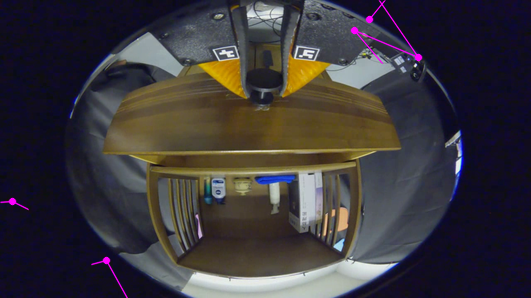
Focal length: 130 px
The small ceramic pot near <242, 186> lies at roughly fifty-one centimetres from the camera.
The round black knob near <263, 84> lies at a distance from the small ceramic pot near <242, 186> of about forty-eight centimetres.
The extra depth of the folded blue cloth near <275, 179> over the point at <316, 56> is forty centimetres.
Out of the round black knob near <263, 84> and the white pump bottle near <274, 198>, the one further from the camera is the white pump bottle.
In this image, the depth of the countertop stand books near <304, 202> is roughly forty-two centimetres.
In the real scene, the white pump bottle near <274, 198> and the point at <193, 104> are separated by fifty-two centimetres, point to point.
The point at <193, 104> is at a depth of fourteen centimetres.
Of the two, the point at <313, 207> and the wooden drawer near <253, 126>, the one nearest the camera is the wooden drawer near <253, 126>.
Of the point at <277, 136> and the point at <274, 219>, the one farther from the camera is the point at <274, 219>.
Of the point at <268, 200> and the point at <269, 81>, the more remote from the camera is the point at <268, 200>.
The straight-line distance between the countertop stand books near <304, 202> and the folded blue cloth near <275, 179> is fifteen centimetres.
